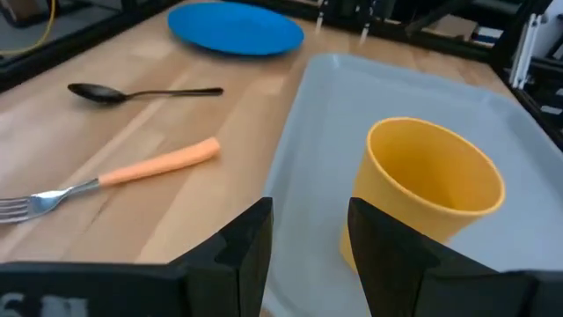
<question>What about the fork at x=24, y=208, within 10 centimeters of the jaw tips?</question>
<answer>No</answer>
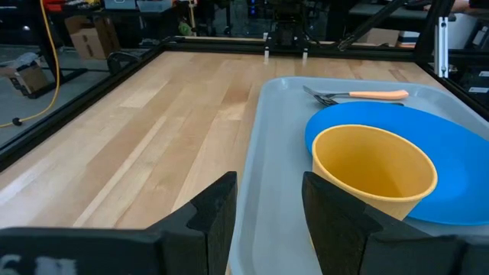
<question>What about the plate at x=455, y=205, within 53 centimeters of the jaw tips?</question>
<answer>Yes</answer>
